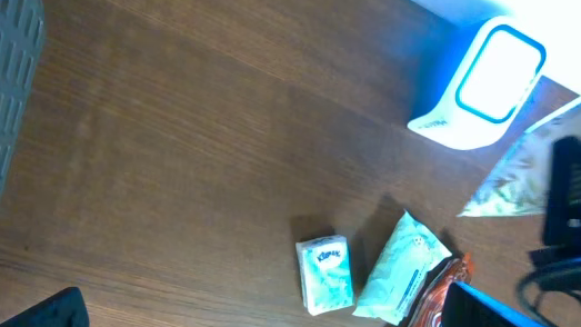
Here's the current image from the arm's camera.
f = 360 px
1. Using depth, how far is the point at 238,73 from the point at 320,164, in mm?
roughly 133 mm
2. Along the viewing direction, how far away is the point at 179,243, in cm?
Its depth is about 36.5 cm.
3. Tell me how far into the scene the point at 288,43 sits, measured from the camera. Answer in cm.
Around 39.8 cm.
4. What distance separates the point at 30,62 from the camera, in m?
It's roughly 0.304 m from the lens.
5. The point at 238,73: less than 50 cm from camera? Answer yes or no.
yes
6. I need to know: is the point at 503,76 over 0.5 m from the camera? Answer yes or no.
no
